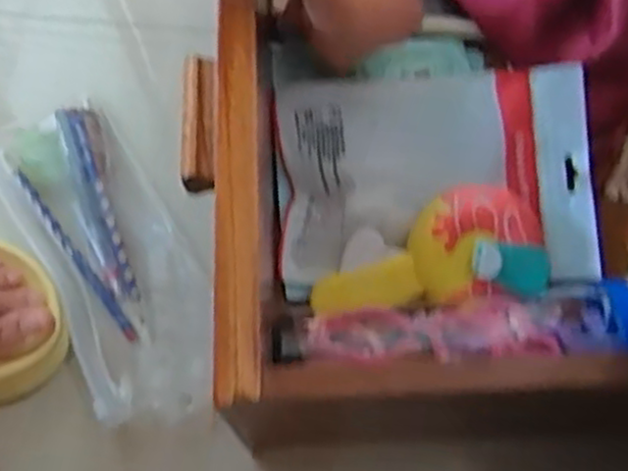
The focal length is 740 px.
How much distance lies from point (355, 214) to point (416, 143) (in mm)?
54

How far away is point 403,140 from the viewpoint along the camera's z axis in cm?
42.8

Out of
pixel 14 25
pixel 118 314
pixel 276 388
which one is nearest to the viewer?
pixel 276 388

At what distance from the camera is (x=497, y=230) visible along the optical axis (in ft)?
1.318

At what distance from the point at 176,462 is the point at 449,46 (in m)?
0.316

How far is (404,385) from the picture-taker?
0.295 metres

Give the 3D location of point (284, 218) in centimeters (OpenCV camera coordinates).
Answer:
(-1.8, -1.0, 44.1)

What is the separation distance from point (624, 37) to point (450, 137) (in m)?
0.128

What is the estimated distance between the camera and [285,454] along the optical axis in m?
0.422

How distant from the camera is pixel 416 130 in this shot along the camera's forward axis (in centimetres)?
42.9

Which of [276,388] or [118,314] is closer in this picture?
[276,388]

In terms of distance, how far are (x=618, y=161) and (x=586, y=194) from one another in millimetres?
47

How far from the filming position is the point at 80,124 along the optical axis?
48.8 centimetres

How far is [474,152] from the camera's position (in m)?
0.419

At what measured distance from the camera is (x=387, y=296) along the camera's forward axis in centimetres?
41.2

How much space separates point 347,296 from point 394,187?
67 mm

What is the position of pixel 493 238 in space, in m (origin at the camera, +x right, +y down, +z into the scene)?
(0.096, 0.002, 0.403)

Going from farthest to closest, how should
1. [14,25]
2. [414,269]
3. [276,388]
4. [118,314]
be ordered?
[14,25]
[118,314]
[414,269]
[276,388]

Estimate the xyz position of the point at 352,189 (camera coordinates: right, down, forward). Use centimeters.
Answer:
(2.2, -2.6, 42.5)

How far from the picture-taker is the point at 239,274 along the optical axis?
309 mm

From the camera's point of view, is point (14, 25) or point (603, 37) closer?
point (603, 37)

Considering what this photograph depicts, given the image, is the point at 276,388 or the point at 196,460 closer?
the point at 276,388

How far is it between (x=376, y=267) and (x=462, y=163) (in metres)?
0.076
